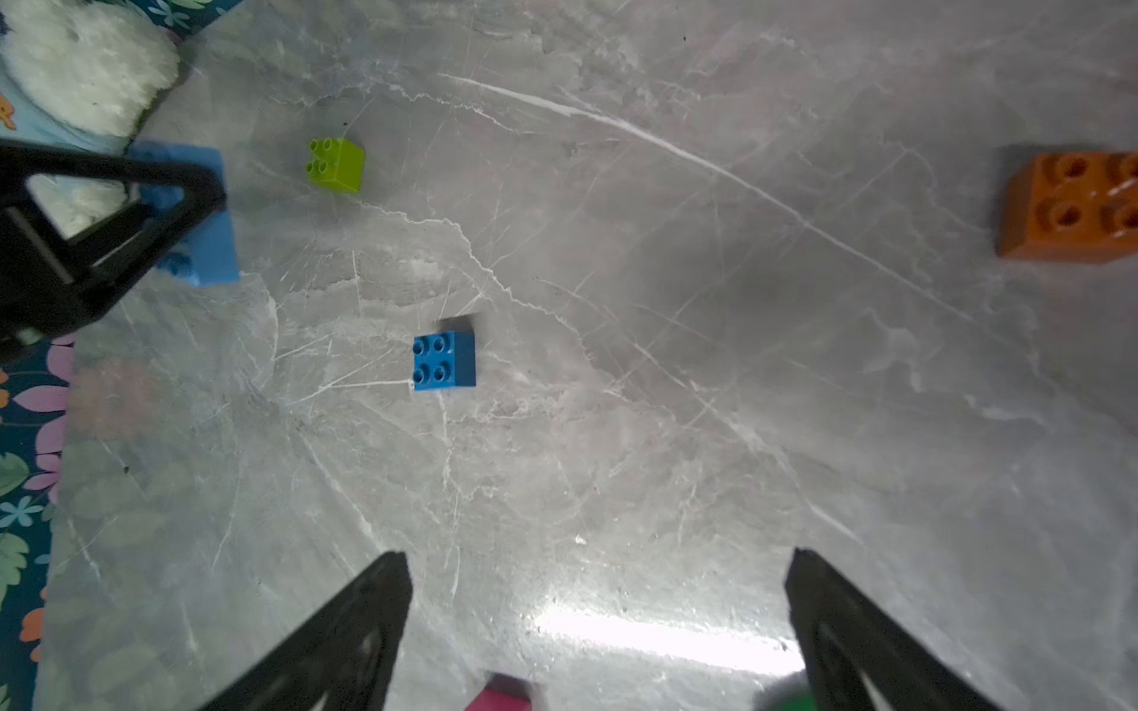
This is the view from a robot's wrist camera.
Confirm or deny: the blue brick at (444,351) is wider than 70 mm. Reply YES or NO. NO.
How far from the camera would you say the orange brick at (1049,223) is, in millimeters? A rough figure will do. About 141 mm.
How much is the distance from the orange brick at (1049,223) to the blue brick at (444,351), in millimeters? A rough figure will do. About 269 mm.
